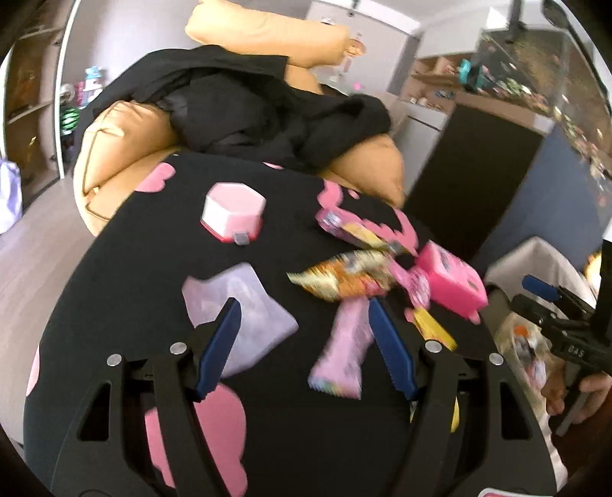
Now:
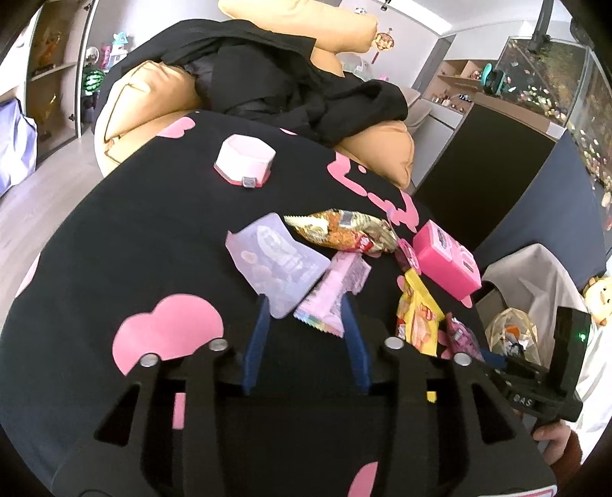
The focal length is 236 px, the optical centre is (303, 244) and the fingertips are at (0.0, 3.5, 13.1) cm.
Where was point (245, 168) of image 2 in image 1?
[236, 223]
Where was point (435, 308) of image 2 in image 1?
[445, 337]
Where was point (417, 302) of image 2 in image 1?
[428, 336]
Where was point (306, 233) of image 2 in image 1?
[315, 290]
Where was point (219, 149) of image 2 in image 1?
[204, 202]
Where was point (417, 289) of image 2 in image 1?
[427, 323]
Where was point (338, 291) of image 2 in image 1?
[351, 348]
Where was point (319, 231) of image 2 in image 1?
[328, 287]
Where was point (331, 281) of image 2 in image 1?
[341, 339]
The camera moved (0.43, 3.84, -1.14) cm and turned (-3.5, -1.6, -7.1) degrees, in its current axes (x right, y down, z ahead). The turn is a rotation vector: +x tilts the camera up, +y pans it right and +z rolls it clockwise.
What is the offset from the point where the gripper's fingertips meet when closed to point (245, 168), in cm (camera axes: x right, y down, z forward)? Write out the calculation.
Same point in image 1: (236, 223)
Lens distortion: too large to triangulate
Depth ≈ 23.7 cm
Right of the camera ≈ -6.2 cm
Down from the camera ≈ -8.1 cm
From the fingertips = (right, down, depth) − fingertips = (-6.2, -8.1, 23.7) − (0.0, 3.5, 13.1) = (-6.2, -11.6, 10.6) cm
Between the fingers? no
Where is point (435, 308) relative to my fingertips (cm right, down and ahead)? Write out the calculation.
Same point in image 1: (445, 337)
Lens distortion: too large to triangulate
Depth ≈ 22.6 cm
Right of the camera ≈ 14.6 cm
Down from the camera ≈ 7.1 cm
From the fingertips = (right, down, depth) − fingertips = (14.6, 7.1, 22.6) − (0.0, 3.5, 13.1) = (14.6, 3.6, 9.5) cm
Between the fingers? no
